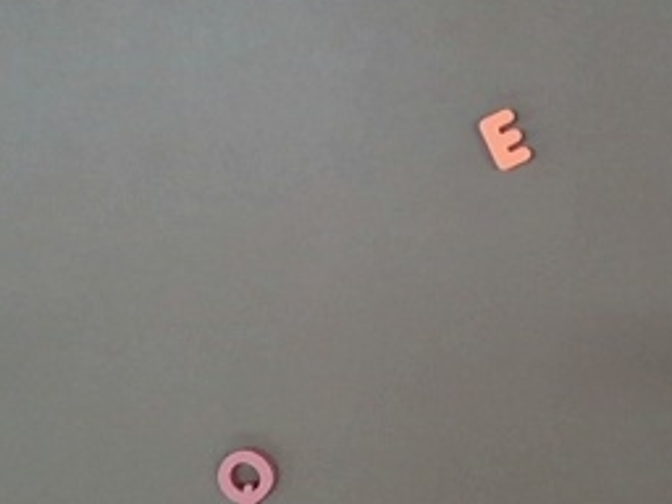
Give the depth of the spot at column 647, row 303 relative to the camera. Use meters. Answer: The camera is 0.570 meters from the spot at column 647, row 303.
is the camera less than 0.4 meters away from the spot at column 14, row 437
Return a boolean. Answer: False
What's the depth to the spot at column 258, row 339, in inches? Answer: Somewhere near 24.2 inches.
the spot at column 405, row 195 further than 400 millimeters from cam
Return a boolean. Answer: True
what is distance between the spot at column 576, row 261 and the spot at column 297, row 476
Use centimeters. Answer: Approximately 20.9 centimeters.
